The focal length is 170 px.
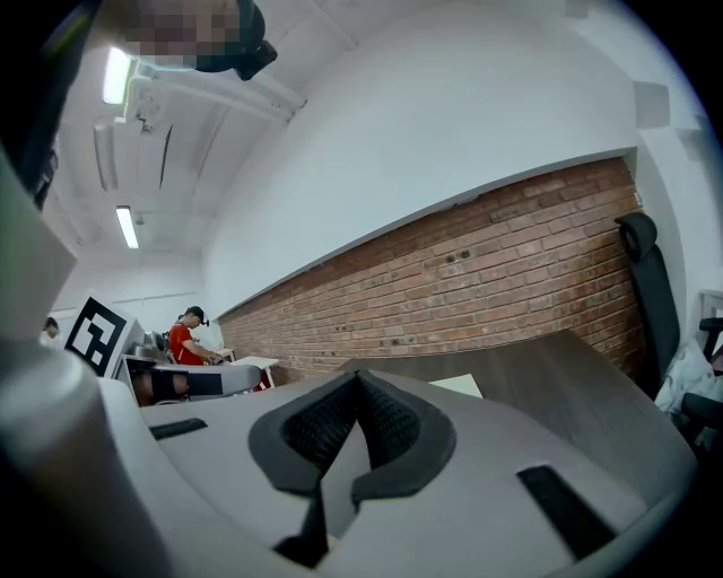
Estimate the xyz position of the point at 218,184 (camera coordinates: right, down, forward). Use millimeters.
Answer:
(-2004, -1458, 1823)

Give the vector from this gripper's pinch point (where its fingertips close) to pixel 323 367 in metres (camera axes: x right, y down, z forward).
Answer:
(-0.272, 0.586, 1.159)

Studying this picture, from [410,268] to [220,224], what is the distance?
9.295 feet

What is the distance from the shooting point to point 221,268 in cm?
215.5

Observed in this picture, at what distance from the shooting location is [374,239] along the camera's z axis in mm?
939

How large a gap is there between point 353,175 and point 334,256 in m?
0.505

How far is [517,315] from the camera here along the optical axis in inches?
22.89

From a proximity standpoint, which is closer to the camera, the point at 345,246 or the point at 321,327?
the point at 345,246

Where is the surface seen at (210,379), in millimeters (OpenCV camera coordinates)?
(-123, 78, 105)

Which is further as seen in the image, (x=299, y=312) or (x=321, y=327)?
(x=299, y=312)

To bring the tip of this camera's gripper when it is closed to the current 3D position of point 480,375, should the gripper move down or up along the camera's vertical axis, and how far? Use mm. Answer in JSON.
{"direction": "down", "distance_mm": 268}

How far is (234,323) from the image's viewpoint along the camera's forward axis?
94.83 inches

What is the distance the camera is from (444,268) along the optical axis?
754 millimetres

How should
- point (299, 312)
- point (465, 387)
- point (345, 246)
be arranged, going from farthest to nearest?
point (299, 312) → point (345, 246) → point (465, 387)

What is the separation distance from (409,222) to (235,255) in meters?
1.968

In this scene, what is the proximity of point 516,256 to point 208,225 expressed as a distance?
13.768ft

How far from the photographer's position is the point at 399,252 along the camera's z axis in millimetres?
868

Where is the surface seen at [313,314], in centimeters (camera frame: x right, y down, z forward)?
(-34.7, 21.3, 127.5)

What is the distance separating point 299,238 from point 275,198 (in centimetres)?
51.8

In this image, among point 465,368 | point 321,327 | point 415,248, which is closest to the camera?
point 465,368

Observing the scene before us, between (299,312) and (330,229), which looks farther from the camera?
(299,312)

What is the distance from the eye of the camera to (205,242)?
2.901m

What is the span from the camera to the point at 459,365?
625mm

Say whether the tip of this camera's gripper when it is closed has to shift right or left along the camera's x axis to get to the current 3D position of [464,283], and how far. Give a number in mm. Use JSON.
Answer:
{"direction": "right", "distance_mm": 487}

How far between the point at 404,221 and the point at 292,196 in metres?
0.844

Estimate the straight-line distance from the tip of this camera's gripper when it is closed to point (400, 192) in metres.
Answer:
0.772

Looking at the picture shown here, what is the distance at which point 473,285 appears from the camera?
685 millimetres
